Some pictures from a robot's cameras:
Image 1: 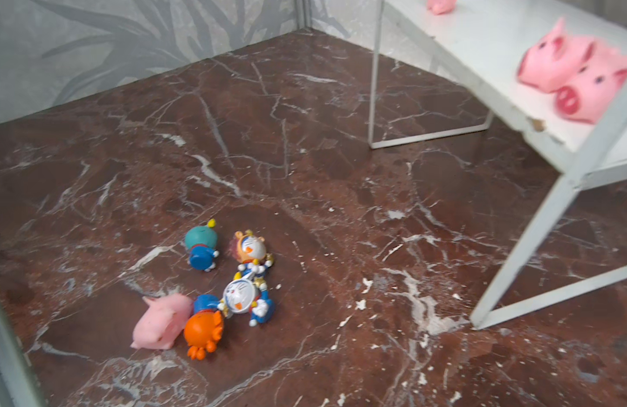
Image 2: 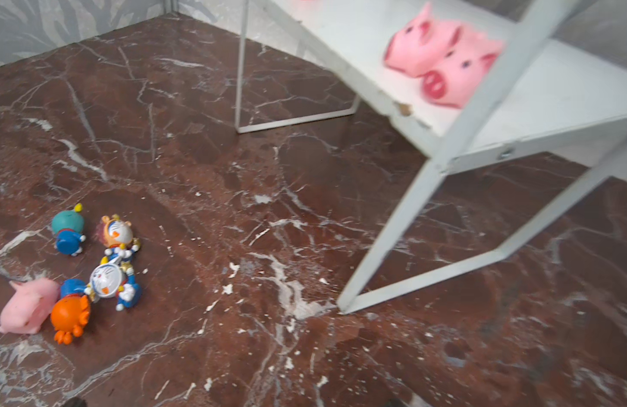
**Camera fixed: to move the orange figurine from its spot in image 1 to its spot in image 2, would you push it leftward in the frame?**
Yes.

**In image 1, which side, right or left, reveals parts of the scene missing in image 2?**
Left.

